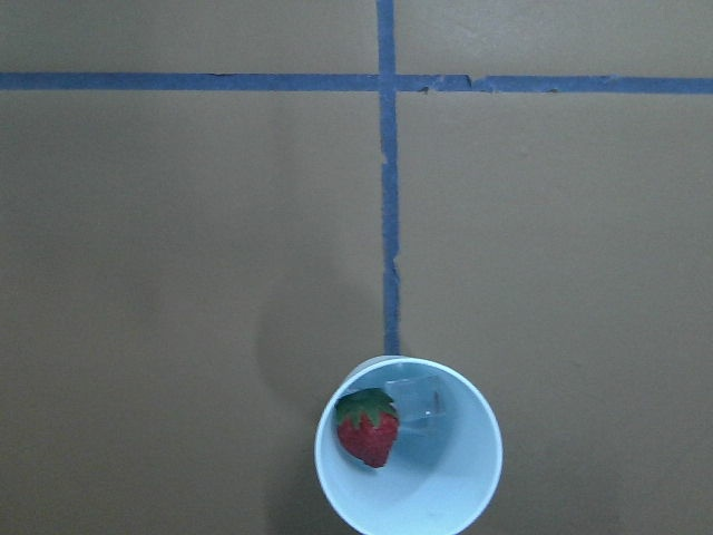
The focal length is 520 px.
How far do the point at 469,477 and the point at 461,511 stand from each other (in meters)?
0.017

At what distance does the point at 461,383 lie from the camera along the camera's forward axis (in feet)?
0.752

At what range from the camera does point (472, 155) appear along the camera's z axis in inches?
11.77

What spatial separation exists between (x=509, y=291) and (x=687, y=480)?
0.152 m

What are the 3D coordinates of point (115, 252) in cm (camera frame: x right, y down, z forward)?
(-13.5, -1.0, 29.0)

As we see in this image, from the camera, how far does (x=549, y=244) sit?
11.79 inches

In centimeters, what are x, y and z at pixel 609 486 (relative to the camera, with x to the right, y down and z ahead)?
(14.6, 12.4, 29.8)

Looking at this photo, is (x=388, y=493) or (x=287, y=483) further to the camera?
(x=287, y=483)

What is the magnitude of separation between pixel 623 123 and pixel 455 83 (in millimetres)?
102

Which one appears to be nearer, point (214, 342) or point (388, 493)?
point (388, 493)

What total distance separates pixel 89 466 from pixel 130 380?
5.3 centimetres

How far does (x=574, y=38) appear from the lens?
30.2cm

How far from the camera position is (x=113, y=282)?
290 millimetres

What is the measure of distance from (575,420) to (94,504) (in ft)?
0.903

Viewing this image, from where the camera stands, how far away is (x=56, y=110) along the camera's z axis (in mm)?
291

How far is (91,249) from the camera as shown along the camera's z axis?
0.290 meters

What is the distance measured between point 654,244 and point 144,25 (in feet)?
1.048

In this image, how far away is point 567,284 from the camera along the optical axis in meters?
0.300

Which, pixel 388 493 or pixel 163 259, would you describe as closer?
pixel 388 493

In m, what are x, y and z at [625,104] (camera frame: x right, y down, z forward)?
(0.157, -0.097, 0.303)

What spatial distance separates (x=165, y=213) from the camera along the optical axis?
0.292 m
